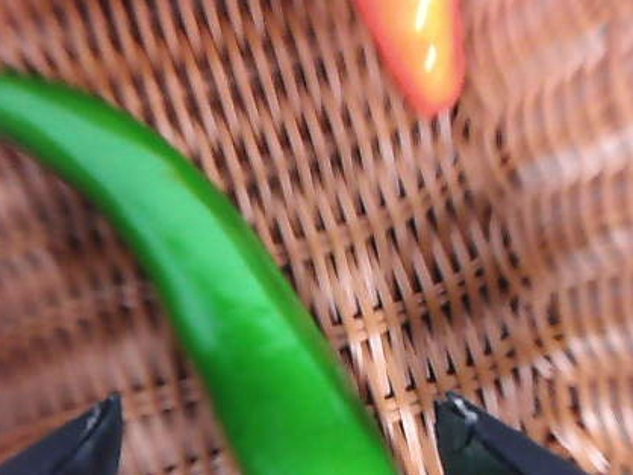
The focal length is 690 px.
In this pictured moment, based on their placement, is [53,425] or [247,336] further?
[53,425]

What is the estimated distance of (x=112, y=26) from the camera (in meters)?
0.174

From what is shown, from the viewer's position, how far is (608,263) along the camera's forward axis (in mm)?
151

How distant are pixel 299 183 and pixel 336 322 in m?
0.036

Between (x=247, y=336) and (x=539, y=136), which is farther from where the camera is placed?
(x=539, y=136)

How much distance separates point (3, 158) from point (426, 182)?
0.104 m

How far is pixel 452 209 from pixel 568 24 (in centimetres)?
4.9

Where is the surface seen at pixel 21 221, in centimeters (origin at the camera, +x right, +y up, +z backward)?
(-7.1, 0.4, -16.4)

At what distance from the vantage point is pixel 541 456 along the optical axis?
0.340 feet

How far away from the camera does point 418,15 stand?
15.9cm

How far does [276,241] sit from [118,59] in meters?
0.060

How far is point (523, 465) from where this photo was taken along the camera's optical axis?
100mm

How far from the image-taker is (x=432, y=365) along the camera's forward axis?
0.549ft

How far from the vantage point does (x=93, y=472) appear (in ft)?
0.361

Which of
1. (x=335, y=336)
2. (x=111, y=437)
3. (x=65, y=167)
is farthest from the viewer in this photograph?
(x=335, y=336)

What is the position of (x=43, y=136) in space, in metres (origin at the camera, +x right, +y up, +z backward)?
(-0.059, 0.022, -0.146)

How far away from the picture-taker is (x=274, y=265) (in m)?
0.143

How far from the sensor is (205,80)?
0.569ft

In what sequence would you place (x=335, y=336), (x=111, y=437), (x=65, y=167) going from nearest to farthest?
(x=111, y=437)
(x=65, y=167)
(x=335, y=336)

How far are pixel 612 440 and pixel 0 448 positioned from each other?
0.141m

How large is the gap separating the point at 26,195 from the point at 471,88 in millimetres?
111

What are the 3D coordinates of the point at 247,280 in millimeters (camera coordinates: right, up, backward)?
(-14, -9, -137)
